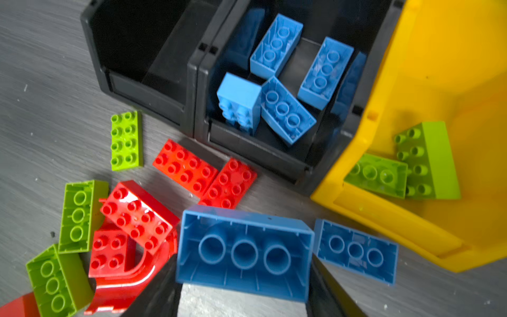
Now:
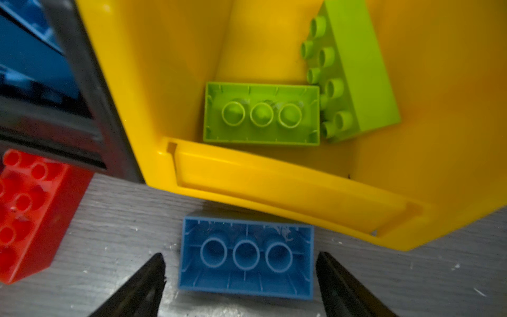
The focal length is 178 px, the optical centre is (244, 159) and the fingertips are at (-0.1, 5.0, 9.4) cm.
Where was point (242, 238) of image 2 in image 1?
[353, 240]
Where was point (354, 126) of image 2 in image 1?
[431, 194]
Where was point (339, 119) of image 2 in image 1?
[422, 187]
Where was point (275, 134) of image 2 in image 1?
[377, 185]
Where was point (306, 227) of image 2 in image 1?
[394, 244]
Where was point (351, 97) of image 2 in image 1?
[432, 178]
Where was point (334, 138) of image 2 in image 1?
[412, 196]
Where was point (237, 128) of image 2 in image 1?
[355, 176]
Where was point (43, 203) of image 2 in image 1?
[242, 192]
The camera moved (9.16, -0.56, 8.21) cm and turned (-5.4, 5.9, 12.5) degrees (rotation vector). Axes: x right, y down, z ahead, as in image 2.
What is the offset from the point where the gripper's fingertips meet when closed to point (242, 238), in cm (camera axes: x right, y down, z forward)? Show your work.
In image 1: (353, 240)
Lens distortion: small
With the camera's turn undone = (353, 240) rotated by (5.4, -5.9, -12.5) degrees = (338, 196)
Parallax in x = 338 − 242 = 96 px
Pixels from centre = 338 − 244 = 94 px
Depth = (focal length × move right − pixels from centre × move ahead) / parallax = (178 × 9.16 − 94 × 8.21) / 96 = (1630.48 − 771.74) / 96 = 858.74 / 96 = 8.9 cm
Right of the camera ≈ -0.1 cm
Down from the camera ≈ 3.7 cm
From the fingertips = (right, down, depth) − fingertips = (-0.1, 3.7, 8.9) − (-0.1, 5.0, 9.4) = (0.0, -1.3, -0.5) cm
Between the fingers? maybe
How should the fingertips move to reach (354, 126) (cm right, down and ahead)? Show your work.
In image 1: (431, 194)
Lens distortion: small
With the camera's turn undone = (431, 194) rotated by (5.4, -5.9, -12.5) degrees = (397, 139)
Parallax in x = 397 − 354 = 43 px
Pixels from centre = 397 − 244 = 153 px
Depth = (focal length × move right − pixels from centre × move ahead) / parallax = (178 × 9.16 − 153 × 8.21) / 43 = (1630.48 − 1256.13) / 43 = 374.35 / 43 = 8.7 cm
Right of the camera = (x − centre x) × depth / focal length = (354 − 244) × 8.7 / 178 = 5.4 cm
Down from the camera = (y − centre y) × depth / focal length = (126 − 159) × 8.7 / 178 = -1.6 cm
From the fingertips = (right, down, depth) − fingertips = (5.4, -1.6, 8.7) − (-0.1, 5.0, 9.4) = (5.5, -6.6, -0.7) cm
Between the fingers? no
